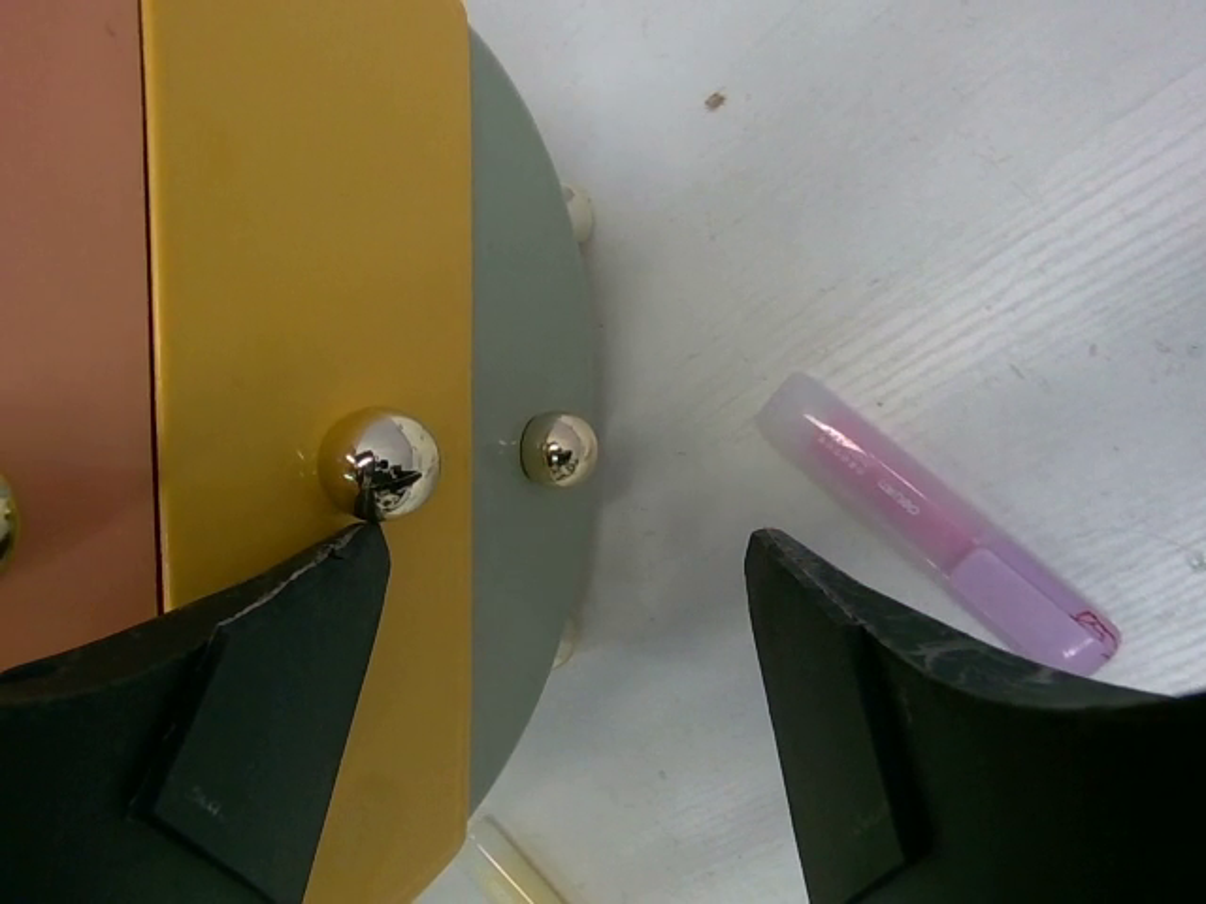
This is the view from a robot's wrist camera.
Q1. Give me a length estimate for the pink highlighter. Report lengths in cm.
A1. 11.6

Q2. Would the shiny knob near <379, 456> go between two walls 1 cm apart?
A2. No

Q3. I'd like to know the width of the pink highlighter. Report lengths in cm.
A3. 2.0

Q4. Compute the norm of the vector from the pink highlighter near <1003, 584> to the shiny knob near <379, 456>. Report lengths in cm.
A4. 17.1

